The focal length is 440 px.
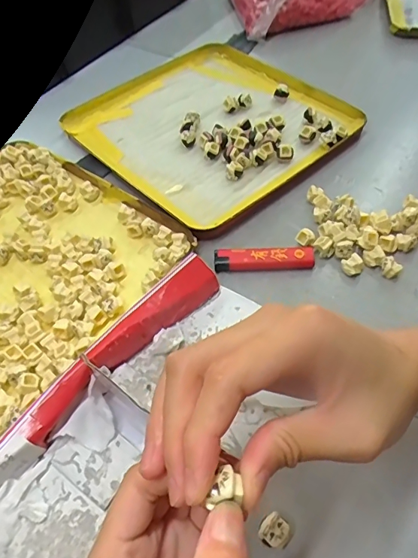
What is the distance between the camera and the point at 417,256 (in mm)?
356

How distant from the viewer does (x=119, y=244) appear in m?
0.379

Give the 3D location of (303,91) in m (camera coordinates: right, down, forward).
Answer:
(0.106, -0.210, 0.497)

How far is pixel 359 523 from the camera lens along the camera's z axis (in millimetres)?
257

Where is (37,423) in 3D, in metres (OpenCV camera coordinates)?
(-0.101, 0.086, 0.263)

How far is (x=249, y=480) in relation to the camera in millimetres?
161

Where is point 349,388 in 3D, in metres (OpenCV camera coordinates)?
(0.055, 0.043, 0.175)

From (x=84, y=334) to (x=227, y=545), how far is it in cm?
20.3

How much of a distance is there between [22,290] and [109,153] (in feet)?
0.591

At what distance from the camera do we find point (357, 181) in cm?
41.2

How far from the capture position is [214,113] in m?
0.478

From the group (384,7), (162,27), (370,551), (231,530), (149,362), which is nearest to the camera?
(231,530)

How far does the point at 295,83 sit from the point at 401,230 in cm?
23.6

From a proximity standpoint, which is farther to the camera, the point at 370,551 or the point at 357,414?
the point at 370,551

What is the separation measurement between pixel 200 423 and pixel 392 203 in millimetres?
316

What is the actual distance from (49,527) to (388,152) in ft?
1.355

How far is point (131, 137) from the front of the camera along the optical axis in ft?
1.507

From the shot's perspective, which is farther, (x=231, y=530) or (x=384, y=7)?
(x=384, y=7)

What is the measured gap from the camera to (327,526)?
0.842ft

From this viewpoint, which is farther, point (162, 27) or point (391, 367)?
point (162, 27)

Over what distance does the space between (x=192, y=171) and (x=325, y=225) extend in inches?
5.48

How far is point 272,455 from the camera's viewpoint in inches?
6.57

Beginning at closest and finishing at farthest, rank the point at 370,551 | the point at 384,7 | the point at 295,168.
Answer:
the point at 370,551, the point at 295,168, the point at 384,7
